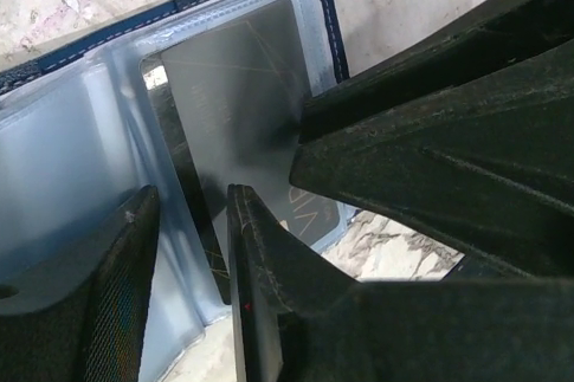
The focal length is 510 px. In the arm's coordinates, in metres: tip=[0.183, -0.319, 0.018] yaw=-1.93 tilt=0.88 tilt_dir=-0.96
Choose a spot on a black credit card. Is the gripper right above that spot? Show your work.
Black credit card: at (227, 81)
Where the gripper would land: (190, 195)
Gap right in the picture ≈ 0.013 m
Gap up in the picture ≈ 0.033 m
Picture right, in the arm's axes = (cos(yaw), sin(yaw)) = (cos(-1.93), sin(-1.93)) = (-0.352, -0.936)
Picture up, in the arm's axes = (-sin(yaw), cos(yaw)) = (0.936, -0.352)
Move = gap right * picture right + gap up * picture up = 0.013 * (-0.352, -0.936) + 0.033 * (0.936, -0.352) = (0.026, -0.024) m
Target = tip + move = (0.183, -0.319) + (0.026, -0.024) = (0.209, -0.343) m
Length of the move = sqrt(0.026^2 + (-0.024)^2) = 0.035 m
Lined up (within 0.02 m)? 0.035 >= 0.02, so no
